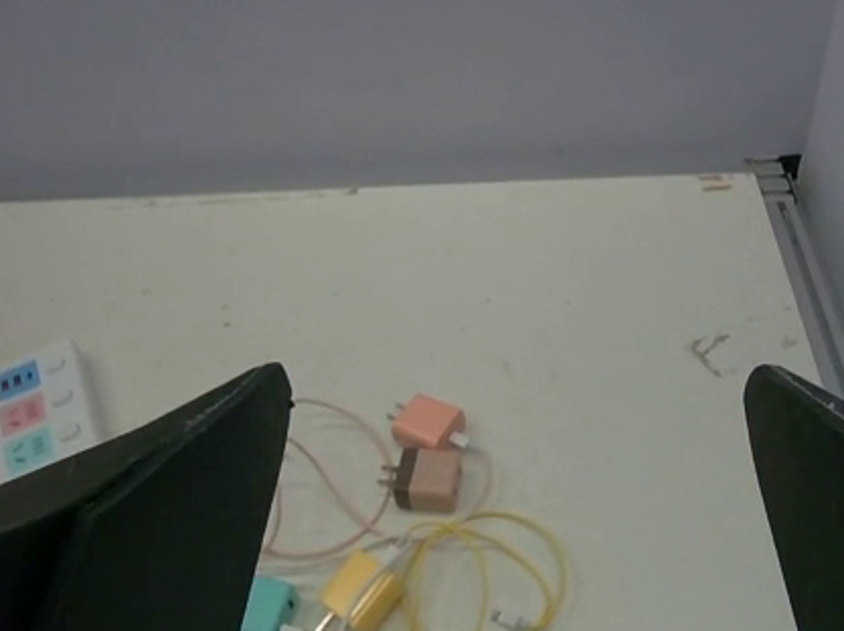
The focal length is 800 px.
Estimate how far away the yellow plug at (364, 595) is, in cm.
54.5
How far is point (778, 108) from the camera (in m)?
0.860
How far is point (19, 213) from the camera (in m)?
0.897
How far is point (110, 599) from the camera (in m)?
0.085
